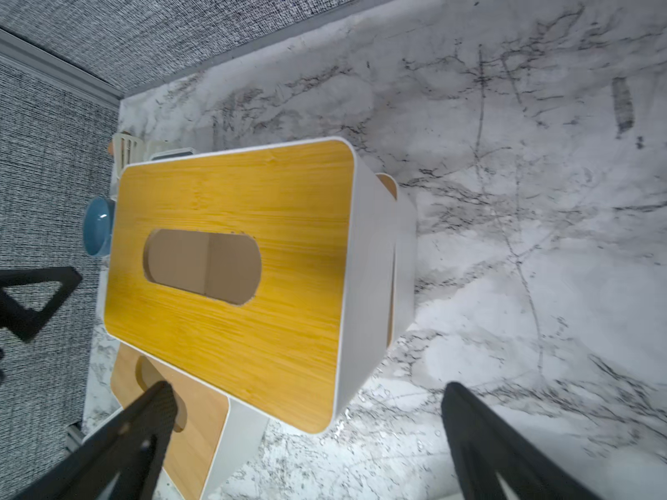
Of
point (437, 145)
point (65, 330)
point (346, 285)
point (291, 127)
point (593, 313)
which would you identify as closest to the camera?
point (346, 285)

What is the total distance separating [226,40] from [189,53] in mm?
92

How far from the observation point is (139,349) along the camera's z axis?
0.182 metres

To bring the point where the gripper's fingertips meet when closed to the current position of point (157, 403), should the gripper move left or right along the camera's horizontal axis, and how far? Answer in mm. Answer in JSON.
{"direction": "left", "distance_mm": 47}

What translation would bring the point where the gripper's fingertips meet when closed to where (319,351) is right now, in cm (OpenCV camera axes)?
(0.1, -0.7, 2.8)

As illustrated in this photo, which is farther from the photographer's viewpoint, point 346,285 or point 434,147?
point 434,147

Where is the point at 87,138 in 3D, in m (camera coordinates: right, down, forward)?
(-0.576, -0.243, 0.600)

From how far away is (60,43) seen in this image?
0.475 metres

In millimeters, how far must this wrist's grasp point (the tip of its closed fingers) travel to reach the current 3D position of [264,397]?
48

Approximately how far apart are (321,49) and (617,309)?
15.43 inches

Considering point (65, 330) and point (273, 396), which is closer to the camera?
point (273, 396)

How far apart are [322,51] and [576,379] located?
41.4 cm

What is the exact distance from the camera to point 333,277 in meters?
0.124

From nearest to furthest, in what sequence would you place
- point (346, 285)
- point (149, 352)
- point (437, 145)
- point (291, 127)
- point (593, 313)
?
1. point (346, 285)
2. point (149, 352)
3. point (593, 313)
4. point (437, 145)
5. point (291, 127)

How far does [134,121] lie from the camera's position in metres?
0.564

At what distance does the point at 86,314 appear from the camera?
2.061 ft

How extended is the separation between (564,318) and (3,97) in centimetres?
91.3

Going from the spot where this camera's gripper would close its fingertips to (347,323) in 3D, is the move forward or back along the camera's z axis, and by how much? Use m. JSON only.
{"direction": "forward", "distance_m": 0.029}

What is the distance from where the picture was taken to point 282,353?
0.131m

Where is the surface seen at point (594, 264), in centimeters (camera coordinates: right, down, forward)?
(20.4, 1.1, 23.9)

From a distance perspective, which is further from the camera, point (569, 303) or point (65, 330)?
point (65, 330)

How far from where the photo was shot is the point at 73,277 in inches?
9.08

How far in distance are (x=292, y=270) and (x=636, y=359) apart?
26.6cm

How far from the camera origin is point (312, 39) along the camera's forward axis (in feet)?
1.214

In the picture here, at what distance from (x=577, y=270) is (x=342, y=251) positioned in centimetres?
22.6

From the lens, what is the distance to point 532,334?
25.3 centimetres

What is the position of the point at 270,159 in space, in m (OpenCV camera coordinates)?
(-0.033, -0.044, 0.142)
